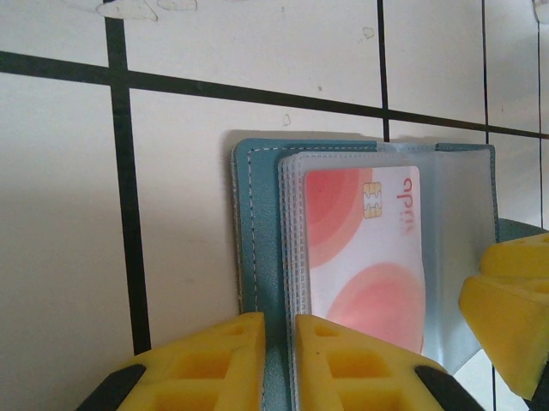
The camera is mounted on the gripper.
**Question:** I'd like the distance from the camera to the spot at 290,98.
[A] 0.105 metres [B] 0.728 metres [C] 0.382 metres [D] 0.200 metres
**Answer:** [A]

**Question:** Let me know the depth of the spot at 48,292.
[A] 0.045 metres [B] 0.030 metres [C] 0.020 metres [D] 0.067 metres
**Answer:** [D]

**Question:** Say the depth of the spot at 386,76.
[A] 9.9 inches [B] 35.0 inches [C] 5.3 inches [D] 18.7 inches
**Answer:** [C]

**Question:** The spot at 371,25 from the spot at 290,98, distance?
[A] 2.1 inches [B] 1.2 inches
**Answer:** [A]

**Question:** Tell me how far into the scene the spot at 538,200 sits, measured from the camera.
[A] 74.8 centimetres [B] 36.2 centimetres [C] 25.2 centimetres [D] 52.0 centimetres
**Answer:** [C]

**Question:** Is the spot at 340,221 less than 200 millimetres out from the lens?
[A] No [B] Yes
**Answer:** [B]

